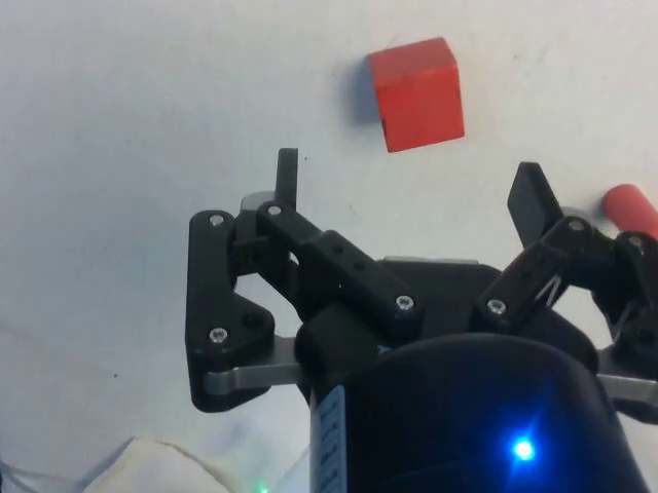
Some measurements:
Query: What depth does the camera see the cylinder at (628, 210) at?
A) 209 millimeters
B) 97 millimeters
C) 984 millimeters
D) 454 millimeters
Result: D)
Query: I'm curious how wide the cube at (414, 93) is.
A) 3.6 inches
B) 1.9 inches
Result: B)
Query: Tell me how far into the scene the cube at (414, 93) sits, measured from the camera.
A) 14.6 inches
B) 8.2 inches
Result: A)
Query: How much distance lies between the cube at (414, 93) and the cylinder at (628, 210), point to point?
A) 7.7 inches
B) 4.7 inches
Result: A)
